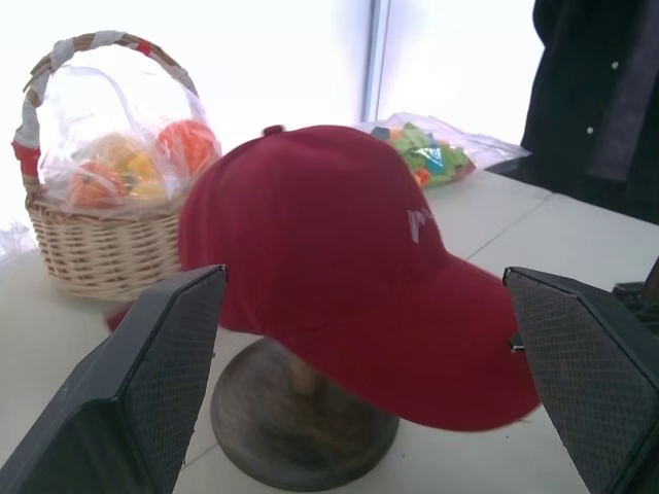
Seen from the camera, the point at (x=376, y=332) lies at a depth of 194 mm.
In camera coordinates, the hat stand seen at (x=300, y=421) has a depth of 291 mm.
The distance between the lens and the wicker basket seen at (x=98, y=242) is 376 mm.
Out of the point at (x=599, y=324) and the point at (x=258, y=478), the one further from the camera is the point at (x=258, y=478).
